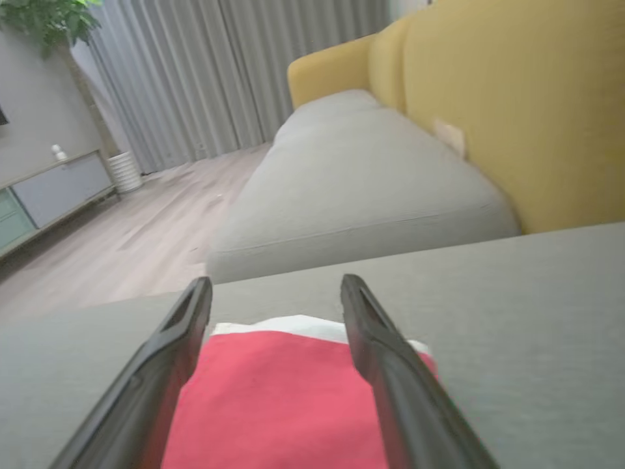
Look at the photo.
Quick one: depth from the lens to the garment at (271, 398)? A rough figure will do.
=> Somewhere near 18 centimetres.
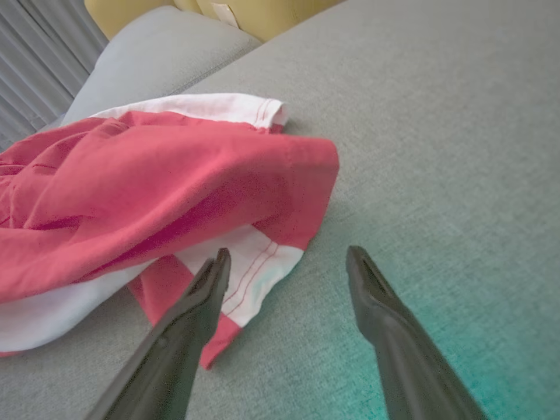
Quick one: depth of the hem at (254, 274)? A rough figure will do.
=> Somewhere near 13 centimetres.
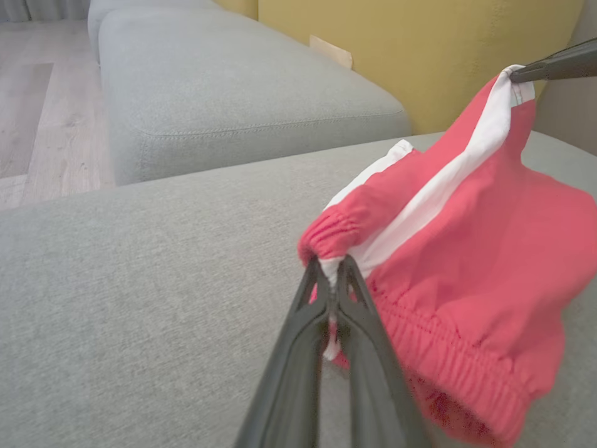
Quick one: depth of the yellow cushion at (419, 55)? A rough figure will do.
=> Somewhere near 64 centimetres.
